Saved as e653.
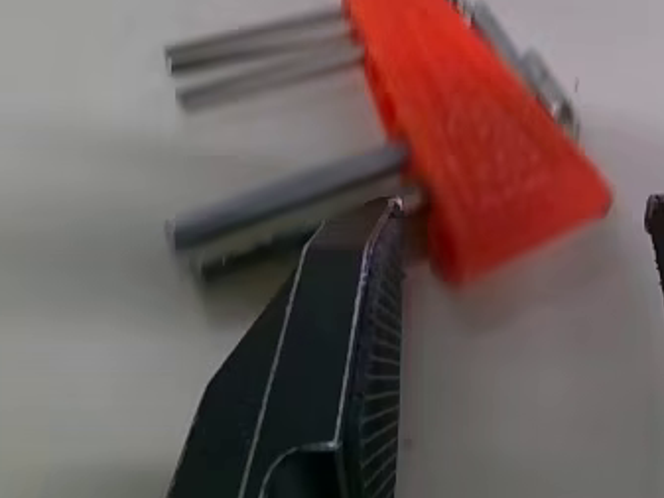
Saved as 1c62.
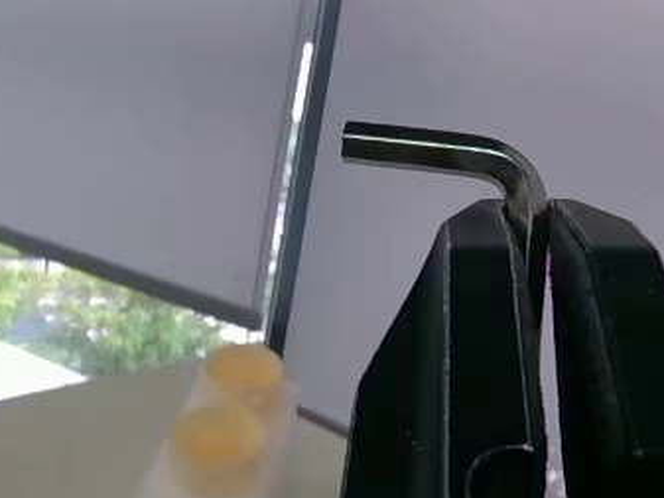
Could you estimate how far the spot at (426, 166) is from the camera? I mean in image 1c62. It's roughly 10.3cm from the lens.
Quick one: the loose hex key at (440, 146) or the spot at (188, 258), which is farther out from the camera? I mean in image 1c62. It's the spot at (188, 258).
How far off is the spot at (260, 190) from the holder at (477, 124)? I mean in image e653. Best guess: 3.1cm.
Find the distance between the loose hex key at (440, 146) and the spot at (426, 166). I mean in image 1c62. The distance is about 0.3cm.
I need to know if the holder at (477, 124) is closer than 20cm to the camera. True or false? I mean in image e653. True.
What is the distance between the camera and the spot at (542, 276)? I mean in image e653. The depth is 11.4cm.
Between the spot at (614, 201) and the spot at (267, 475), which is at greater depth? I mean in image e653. The farther one is the spot at (614, 201).
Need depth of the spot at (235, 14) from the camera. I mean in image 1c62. I'd say 82.7cm.
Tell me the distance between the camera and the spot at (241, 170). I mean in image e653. The camera is 11.5cm from the spot at (241, 170).
